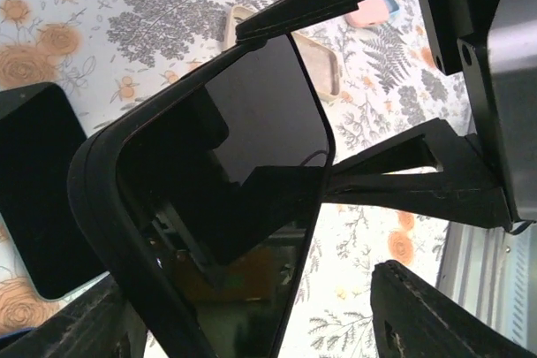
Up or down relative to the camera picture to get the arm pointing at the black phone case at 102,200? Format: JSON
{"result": "up"}
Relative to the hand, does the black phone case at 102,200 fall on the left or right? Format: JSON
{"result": "left"}
